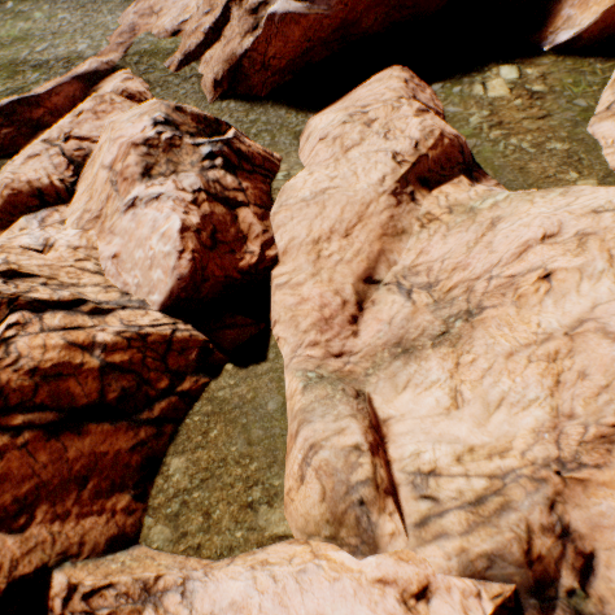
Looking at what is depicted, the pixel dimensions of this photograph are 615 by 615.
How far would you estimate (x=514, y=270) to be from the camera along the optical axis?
16191 millimetres

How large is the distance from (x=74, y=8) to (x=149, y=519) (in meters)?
61.2

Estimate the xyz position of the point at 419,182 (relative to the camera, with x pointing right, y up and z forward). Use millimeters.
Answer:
(5873, 6664, 22473)

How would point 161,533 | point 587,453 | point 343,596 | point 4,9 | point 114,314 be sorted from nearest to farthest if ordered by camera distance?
point 343,596
point 587,453
point 161,533
point 114,314
point 4,9

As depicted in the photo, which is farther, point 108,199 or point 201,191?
point 108,199

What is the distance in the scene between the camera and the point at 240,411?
17475 millimetres

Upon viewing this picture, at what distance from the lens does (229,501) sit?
15.4m

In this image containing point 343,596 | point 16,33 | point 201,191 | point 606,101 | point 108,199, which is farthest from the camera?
point 16,33

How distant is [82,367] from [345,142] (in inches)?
744

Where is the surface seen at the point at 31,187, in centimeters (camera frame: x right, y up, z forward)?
(-1756, 763, 2492)

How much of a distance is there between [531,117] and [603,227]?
702 inches

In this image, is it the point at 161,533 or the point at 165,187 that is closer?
the point at 161,533

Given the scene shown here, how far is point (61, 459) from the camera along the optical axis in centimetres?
1427

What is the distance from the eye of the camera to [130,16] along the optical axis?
44.8 meters

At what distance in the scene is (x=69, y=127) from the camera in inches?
1153

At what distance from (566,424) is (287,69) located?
32.6 metres

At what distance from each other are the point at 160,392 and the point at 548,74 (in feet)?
113

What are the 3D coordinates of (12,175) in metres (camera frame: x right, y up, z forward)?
(-18.91, 8.43, 24.97)

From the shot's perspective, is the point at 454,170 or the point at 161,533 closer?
the point at 161,533

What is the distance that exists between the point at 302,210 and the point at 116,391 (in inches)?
502

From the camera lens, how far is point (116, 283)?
820 inches

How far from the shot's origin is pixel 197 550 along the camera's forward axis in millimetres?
14593

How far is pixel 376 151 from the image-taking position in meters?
23.6
